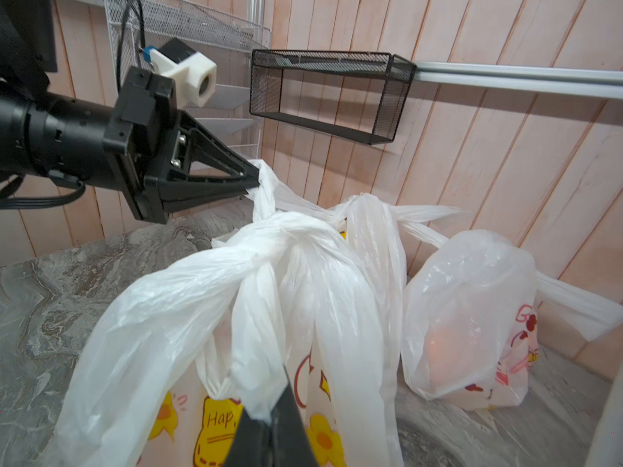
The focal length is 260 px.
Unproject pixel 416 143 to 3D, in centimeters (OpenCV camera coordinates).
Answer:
(21.7, -17.8, 59.4)

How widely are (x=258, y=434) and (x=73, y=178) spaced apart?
196 mm

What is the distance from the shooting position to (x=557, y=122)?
0.49 meters

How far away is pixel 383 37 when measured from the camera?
0.57 metres

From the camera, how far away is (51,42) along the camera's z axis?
135 mm

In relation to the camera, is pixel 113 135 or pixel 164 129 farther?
pixel 164 129

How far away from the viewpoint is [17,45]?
122 millimetres

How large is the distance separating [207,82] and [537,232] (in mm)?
593

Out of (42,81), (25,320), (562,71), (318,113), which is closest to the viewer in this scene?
(42,81)

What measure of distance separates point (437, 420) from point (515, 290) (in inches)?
6.97

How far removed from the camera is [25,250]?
1.533ft

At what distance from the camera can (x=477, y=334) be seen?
1.107 feet

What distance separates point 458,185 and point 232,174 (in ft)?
1.70

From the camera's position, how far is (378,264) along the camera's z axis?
1.149ft

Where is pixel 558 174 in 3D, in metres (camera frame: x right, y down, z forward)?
(0.401, -0.092, 0.501)

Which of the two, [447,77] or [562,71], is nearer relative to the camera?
[562,71]

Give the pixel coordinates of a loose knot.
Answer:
(285, 234)

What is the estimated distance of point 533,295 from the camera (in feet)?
1.09
